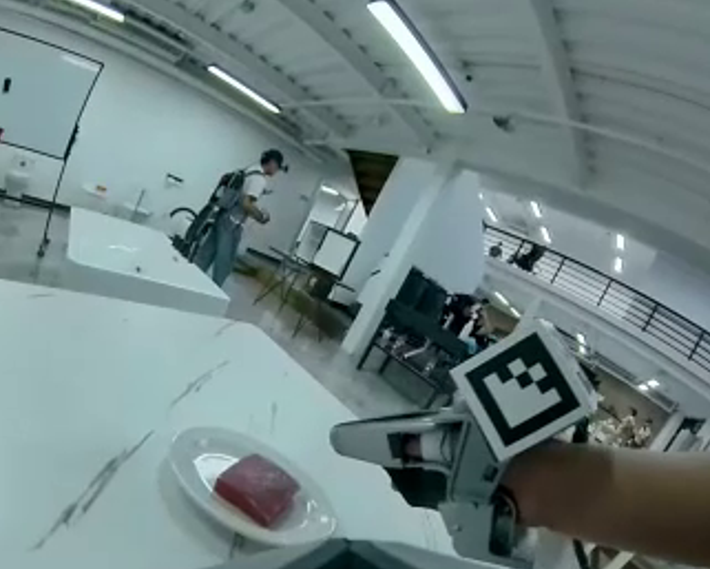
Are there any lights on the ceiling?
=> Yes, there are long strip lights on the ceiling.
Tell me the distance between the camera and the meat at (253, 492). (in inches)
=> 10.0 inches
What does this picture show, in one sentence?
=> It shows a tilted view of a bright indoor workspace, with a gripper near a plate holding a reddish block on a white table.
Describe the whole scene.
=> A white table with dark streaks fills the lower left, holding a white plate with a reddish block on it. On the right, a bare arm reaches in beside a gripper that carries a black-and-white square marker. Behind them is a large white room with strip lights, a person wearing a backpack and cap, and a railed upper level.
